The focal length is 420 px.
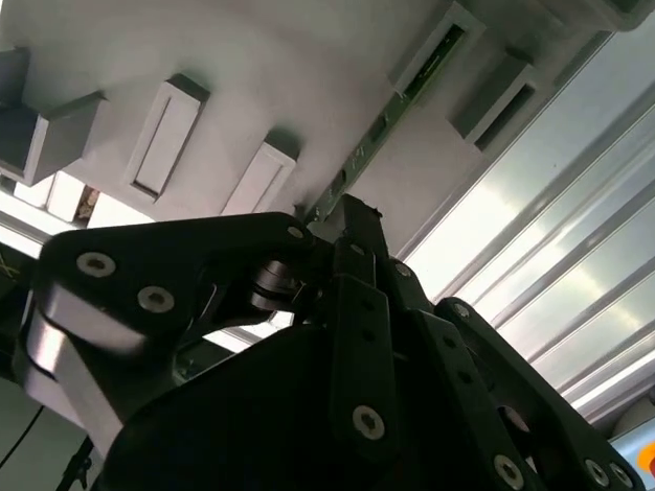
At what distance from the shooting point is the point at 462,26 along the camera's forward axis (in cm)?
14.4

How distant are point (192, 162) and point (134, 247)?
12.6 centimetres

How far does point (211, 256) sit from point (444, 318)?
0.227 ft

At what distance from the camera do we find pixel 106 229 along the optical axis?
0.083m

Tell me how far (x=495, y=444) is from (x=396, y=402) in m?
0.018

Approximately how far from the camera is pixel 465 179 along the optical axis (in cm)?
20.3

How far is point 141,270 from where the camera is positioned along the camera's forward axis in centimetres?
7.8

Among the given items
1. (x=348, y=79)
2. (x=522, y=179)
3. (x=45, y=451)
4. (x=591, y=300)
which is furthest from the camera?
(x=45, y=451)

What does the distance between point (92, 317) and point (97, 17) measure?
0.155m

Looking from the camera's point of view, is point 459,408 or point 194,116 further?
point 194,116

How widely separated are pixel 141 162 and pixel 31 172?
4.3cm

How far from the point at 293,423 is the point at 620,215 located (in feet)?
0.721

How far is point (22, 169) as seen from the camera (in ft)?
0.544

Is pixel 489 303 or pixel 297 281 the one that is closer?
pixel 297 281

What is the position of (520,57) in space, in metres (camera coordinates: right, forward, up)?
(0.080, 0.171, 0.078)

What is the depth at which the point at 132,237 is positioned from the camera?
0.085 meters

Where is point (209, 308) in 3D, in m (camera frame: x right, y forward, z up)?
(-0.028, 0.100, -0.015)

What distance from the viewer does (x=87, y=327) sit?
2.73 inches

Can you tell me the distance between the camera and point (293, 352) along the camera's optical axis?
82 millimetres

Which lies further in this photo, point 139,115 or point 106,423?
point 139,115

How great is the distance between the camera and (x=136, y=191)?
197mm

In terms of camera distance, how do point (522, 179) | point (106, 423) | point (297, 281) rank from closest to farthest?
point (106, 423) < point (297, 281) < point (522, 179)

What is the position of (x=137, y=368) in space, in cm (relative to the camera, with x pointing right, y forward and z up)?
(-3.3, 7.2, -2.1)
